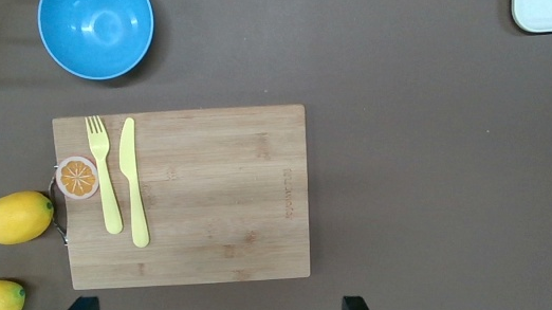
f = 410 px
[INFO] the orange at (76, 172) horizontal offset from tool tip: 21.6cm to the left.
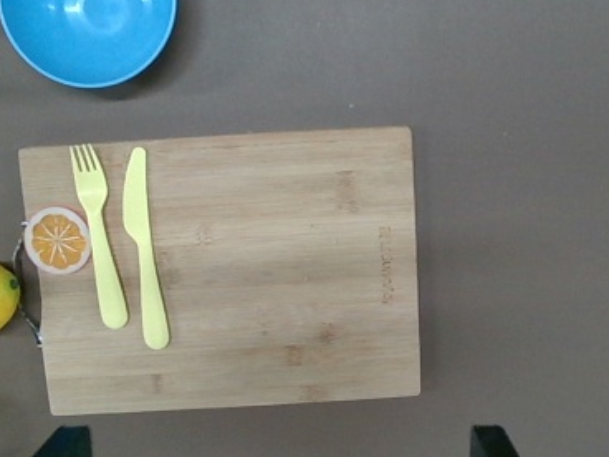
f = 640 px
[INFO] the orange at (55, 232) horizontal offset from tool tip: 21.7cm to the left.
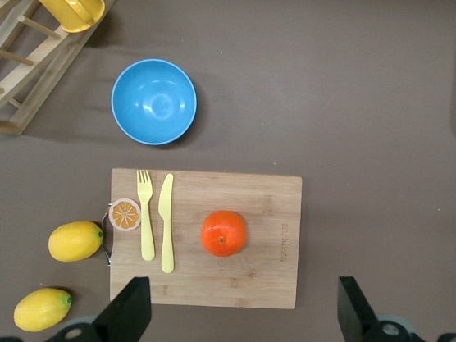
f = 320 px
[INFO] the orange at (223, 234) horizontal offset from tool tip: 5.5cm to the left.
